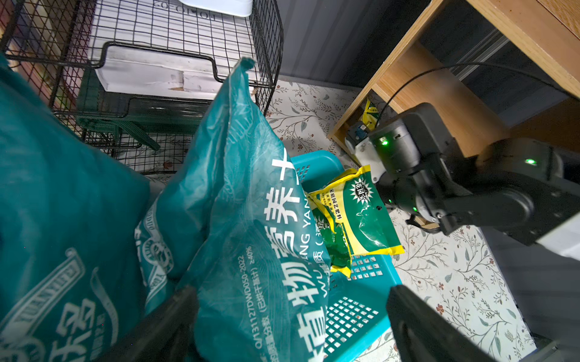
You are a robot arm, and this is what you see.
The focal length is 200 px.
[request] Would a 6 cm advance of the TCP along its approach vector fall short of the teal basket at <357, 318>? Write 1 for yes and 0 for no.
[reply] 1
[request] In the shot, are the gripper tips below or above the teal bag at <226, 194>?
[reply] In the shot, the gripper tips are below the teal bag at <226, 194>.
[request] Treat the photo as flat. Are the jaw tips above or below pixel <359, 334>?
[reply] In the photo, the jaw tips are above pixel <359, 334>.
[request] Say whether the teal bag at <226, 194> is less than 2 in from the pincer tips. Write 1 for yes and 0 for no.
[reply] 0
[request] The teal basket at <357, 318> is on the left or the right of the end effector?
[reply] From what I can see, right.
